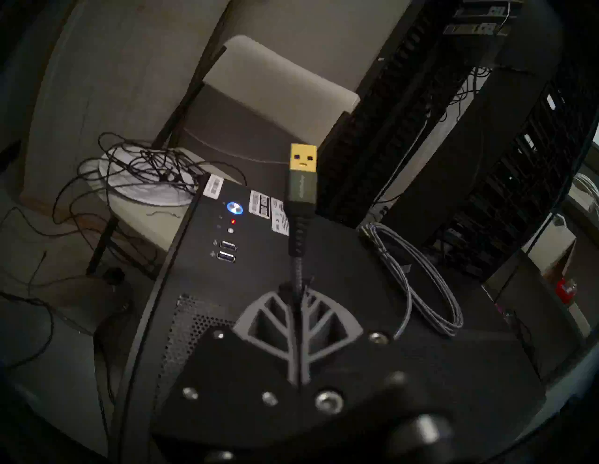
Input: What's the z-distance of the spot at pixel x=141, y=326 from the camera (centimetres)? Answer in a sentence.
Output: That's 11.1 cm.
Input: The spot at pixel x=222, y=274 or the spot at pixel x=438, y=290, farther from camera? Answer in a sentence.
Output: The spot at pixel x=438, y=290 is the more distant one.
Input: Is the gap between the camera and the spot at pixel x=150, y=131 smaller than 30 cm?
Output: no
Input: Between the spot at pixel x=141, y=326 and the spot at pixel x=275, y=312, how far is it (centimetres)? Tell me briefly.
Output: approx 7.7 cm
